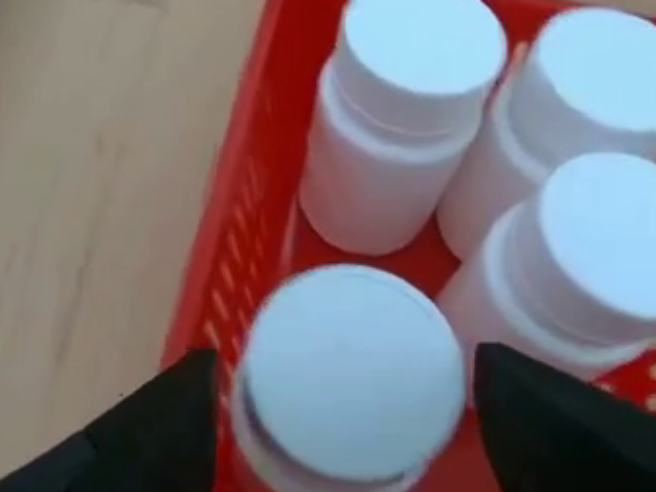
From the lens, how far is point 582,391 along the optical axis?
0.283 feet

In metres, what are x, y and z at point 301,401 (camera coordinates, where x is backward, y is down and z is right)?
(-0.095, 0.023, -0.004)

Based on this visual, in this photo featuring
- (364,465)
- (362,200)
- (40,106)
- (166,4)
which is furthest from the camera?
(166,4)

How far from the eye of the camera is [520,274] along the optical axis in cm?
11.9

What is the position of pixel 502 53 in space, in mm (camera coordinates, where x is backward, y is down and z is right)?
(-138, -41, 37)

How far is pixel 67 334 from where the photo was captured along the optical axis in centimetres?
16.8

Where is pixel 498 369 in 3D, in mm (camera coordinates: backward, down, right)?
(-98, 19, 26)

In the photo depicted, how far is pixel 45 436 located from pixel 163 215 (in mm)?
71

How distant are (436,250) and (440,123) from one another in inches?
2.40

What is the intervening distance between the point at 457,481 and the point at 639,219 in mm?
84

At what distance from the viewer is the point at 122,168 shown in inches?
7.70

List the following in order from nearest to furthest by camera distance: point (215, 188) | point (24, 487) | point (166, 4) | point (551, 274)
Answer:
point (24, 487)
point (551, 274)
point (215, 188)
point (166, 4)

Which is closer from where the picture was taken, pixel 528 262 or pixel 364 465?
pixel 364 465

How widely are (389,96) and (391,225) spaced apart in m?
0.05

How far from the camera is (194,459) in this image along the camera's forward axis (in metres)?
0.09

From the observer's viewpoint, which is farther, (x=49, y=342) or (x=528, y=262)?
(x=49, y=342)

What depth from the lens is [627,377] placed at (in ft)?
0.51

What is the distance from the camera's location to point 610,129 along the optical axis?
13.1 centimetres

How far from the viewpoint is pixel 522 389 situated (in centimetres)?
9.0

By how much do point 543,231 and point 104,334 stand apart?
0.385ft

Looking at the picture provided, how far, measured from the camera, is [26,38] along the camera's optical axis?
0.703ft

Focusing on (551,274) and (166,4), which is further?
(166,4)

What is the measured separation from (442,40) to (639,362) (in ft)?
0.29
